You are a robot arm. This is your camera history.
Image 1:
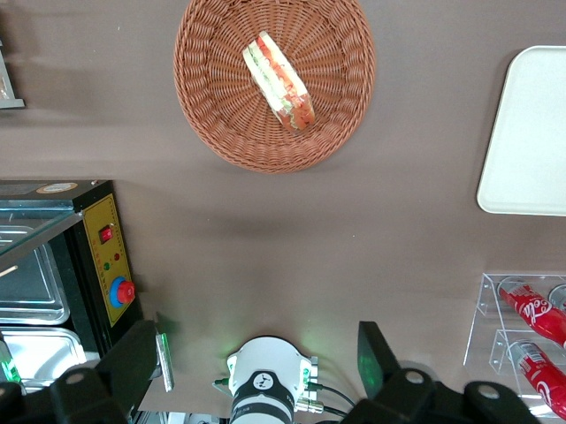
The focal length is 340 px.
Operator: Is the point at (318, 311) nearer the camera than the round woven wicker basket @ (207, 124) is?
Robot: No.
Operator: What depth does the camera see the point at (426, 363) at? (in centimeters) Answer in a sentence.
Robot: The point at (426, 363) appears at a camera distance of 75.4 cm.
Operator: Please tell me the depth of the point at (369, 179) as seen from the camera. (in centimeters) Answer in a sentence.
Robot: The distance between the lens and the point at (369, 179) is 60.5 cm.
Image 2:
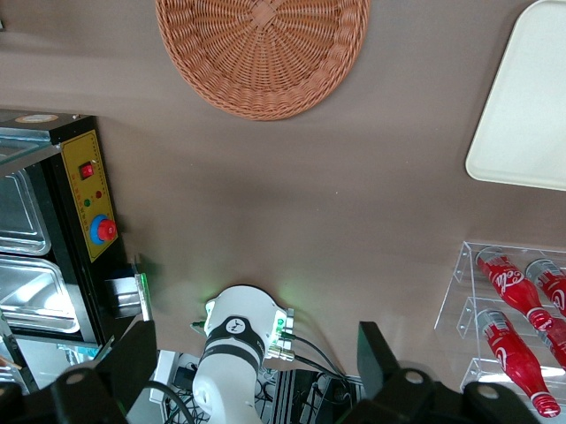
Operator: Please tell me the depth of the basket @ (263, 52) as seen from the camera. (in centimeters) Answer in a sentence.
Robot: The basket @ (263, 52) is at a depth of 52.7 cm.
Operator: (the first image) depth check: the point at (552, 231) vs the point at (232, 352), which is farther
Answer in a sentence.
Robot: Between the point at (232, 352) and the point at (552, 231), the one that lies farther from the camera is the point at (232, 352).
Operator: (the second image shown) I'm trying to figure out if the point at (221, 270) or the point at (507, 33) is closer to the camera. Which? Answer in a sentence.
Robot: Comparing the point at (221, 270) with the point at (507, 33), the nearer to the camera is the point at (507, 33).
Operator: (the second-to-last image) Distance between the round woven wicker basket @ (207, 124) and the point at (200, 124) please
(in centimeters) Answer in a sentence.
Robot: As the crow flies, the round woven wicker basket @ (207, 124) to the point at (200, 124) is 1.5 cm.
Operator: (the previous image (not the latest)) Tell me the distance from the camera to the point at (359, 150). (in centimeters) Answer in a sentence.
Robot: The camera is separated from the point at (359, 150) by 58.6 cm.
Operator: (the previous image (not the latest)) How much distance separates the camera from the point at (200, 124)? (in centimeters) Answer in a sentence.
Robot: The camera sees the point at (200, 124) at a depth of 53.2 cm.
